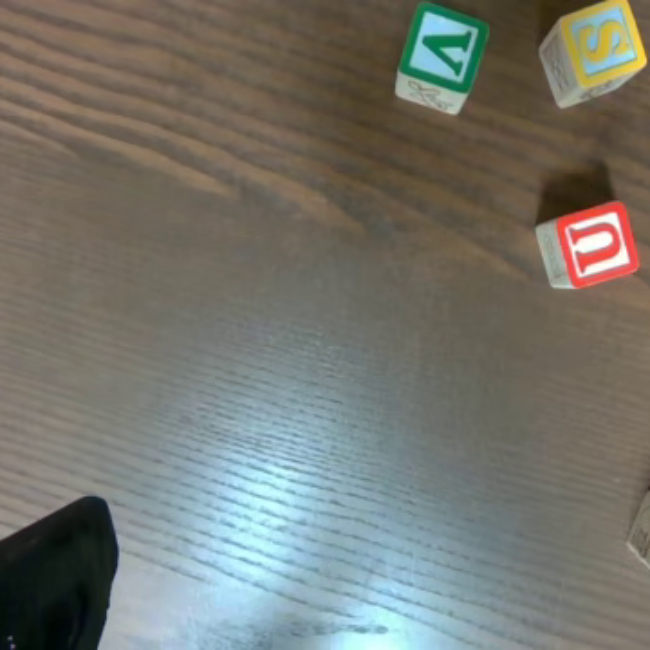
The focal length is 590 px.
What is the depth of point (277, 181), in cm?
26.5
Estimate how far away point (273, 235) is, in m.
0.266
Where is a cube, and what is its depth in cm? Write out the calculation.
Pixel: (446, 35)
Endpoints: (404, 47), (477, 70)
Apparent size = √((477 - 404)² + (70 - 47)²) = 77 px
Real size ≈ 3.0 cm
Distance = focal length × real size / apparent size = 590 × 3.0 / 77 = 23.0 cm
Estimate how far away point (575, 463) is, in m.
0.280
